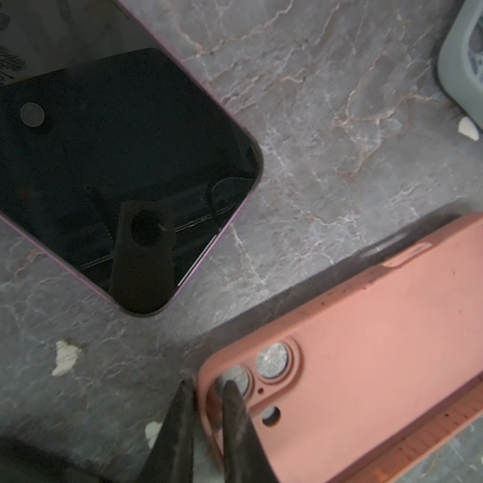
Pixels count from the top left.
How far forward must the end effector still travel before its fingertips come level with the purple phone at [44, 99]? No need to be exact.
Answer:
3 centimeters
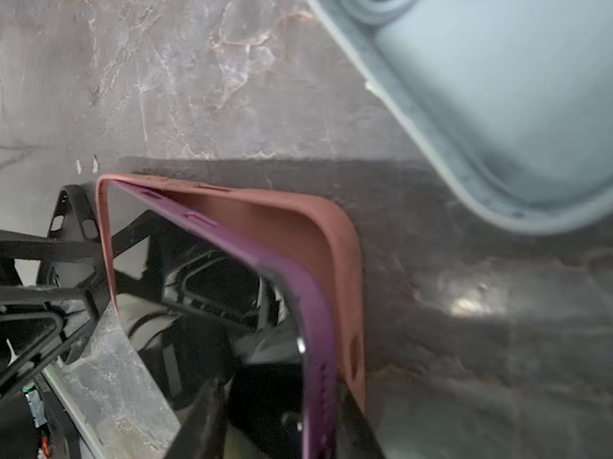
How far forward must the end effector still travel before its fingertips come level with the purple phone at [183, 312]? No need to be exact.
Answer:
4 centimeters
